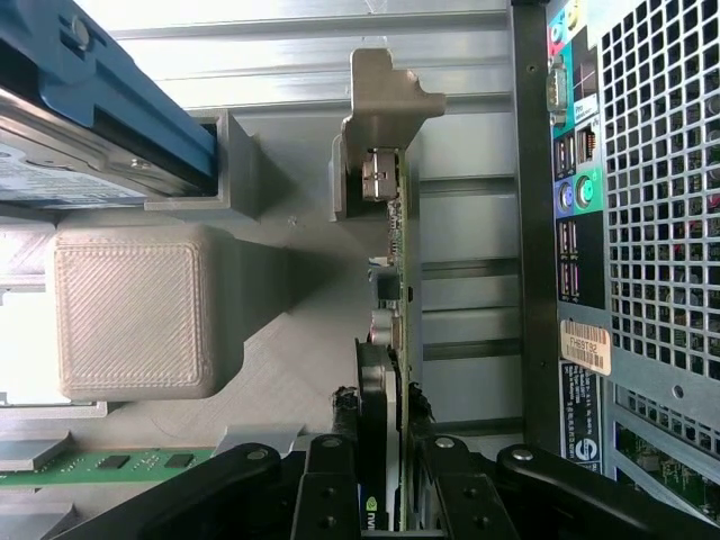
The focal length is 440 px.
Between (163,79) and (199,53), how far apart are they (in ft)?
0.07

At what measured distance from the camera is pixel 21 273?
0.671ft

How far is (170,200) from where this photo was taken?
0.562 feet

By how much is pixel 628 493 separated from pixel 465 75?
7.45 inches

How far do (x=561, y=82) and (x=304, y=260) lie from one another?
0.444 feet

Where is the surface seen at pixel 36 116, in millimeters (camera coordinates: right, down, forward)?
(-61, -30, 83)

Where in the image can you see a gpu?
(394, 259)

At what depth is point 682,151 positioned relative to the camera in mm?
123

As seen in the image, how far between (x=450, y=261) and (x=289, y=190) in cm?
8.5

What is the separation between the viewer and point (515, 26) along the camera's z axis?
0.646 feet

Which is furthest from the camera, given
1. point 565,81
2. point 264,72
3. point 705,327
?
point 264,72

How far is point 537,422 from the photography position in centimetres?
20.6

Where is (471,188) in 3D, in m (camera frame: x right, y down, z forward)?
(0.055, -0.042, 0.215)

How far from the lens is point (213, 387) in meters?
0.07

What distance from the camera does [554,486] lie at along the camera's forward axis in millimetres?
90

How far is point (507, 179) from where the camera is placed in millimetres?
215

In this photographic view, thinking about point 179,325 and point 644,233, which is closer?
point 179,325

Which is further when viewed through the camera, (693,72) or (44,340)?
(44,340)
